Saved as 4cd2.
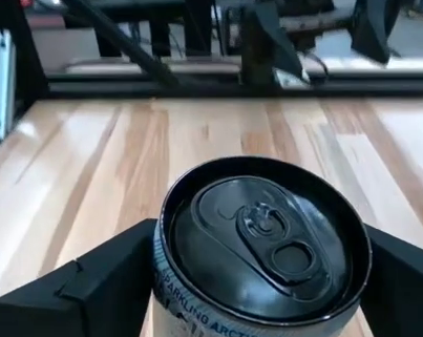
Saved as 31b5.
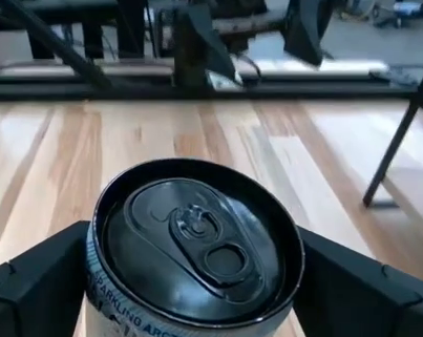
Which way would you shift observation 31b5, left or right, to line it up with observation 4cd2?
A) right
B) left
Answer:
A
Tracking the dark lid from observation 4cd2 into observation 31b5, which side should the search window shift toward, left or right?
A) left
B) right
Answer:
A
